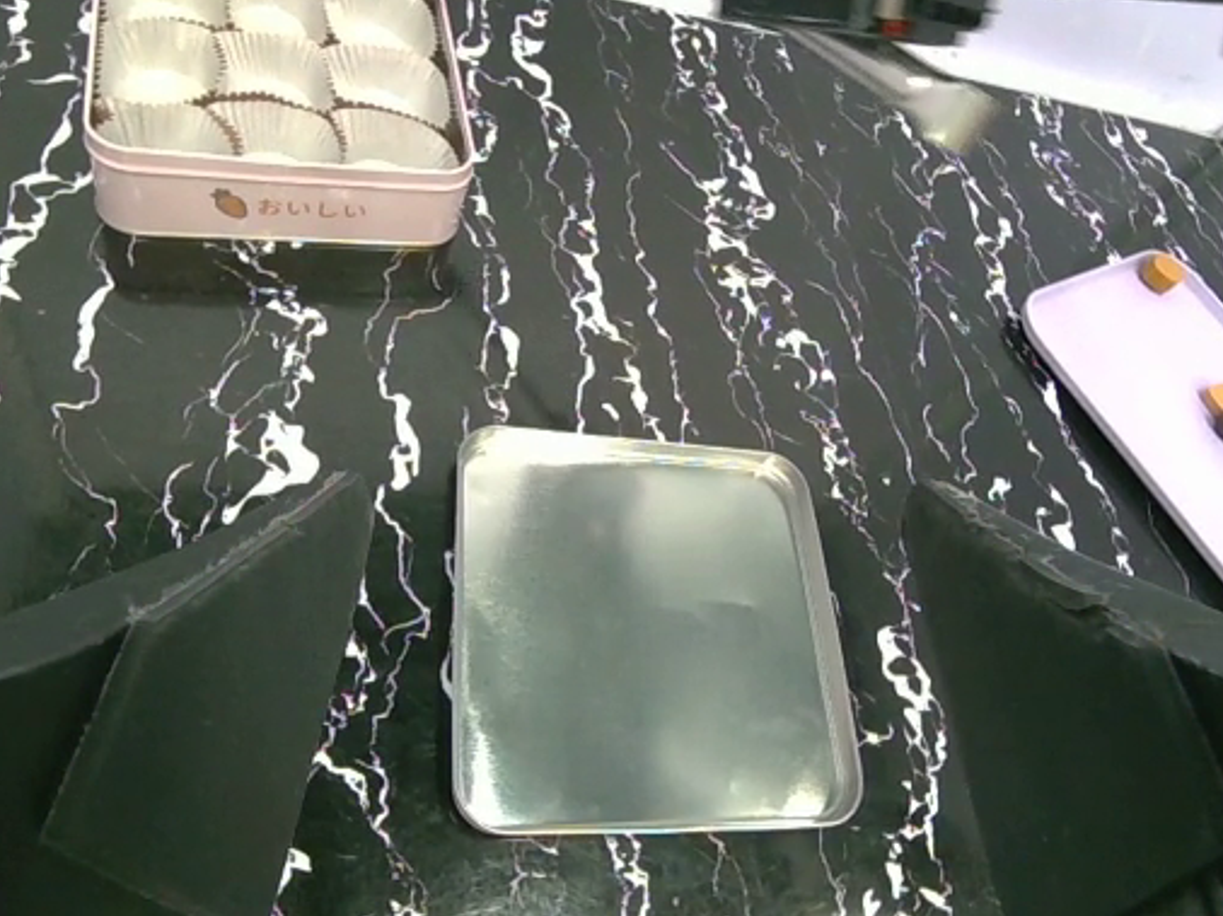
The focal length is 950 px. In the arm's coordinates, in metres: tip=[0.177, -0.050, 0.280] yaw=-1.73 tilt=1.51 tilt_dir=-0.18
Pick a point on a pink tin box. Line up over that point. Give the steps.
Pink tin box: pixel (276, 88)
Spot straight below the gripper: (406, 839)
Gap right in the image ≈ -0.130 m
Gap up in the image ≈ 0.358 m
Image right, in the arm's axes = (cos(yaw), sin(yaw)) = (cos(-1.73), sin(-1.73)) = (-0.159, -0.987)
Image up, in the arm's axes = (-sin(yaw), cos(yaw)) = (0.987, -0.159)
Move = gap right × image right + gap up × image up = -0.130 × (-0.159, -0.987) + 0.358 × (0.987, -0.159) = (0.374, 0.071) m
Target = tip + move = (0.177, -0.050) + (0.374, 0.071) = (0.551, 0.021) m
Length of the move = √(0.374² + 0.071²) = 0.381 m
Already lined up (within 0.02 m)? 0.381 ≥ 0.02, so no
